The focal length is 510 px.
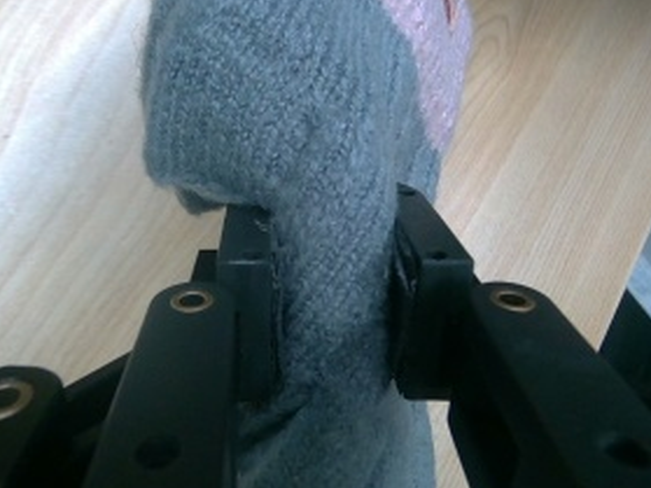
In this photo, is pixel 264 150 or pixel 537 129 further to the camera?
pixel 537 129

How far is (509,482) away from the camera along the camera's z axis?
6.4cm

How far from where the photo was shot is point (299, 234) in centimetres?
8.7

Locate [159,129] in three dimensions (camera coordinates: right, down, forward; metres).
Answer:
(-0.029, -0.020, 0.087)

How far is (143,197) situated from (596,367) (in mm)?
162

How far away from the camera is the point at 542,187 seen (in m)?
0.24

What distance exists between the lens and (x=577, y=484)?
0.05 metres

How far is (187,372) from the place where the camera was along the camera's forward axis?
6.1cm

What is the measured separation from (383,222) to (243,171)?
26 mm

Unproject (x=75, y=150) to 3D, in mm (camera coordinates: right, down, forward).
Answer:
(-94, -35, 182)

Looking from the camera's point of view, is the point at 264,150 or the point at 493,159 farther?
the point at 493,159

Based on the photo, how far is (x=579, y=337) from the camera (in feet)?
0.23

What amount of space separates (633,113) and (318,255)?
0.821ft

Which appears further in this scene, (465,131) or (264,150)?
(465,131)

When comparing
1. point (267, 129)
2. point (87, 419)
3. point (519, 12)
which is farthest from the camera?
point (519, 12)

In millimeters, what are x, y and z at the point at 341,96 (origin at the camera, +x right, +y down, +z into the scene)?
(3, -26, 88)

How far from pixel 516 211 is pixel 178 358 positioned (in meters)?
0.20

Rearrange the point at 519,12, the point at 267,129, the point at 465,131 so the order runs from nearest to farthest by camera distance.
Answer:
the point at 267,129 → the point at 465,131 → the point at 519,12

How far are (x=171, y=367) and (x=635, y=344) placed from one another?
0.26 meters

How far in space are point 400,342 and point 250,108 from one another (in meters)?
0.05

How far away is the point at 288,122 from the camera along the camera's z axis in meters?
0.09

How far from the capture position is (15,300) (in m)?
0.17

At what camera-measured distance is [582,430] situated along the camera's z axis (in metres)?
0.06
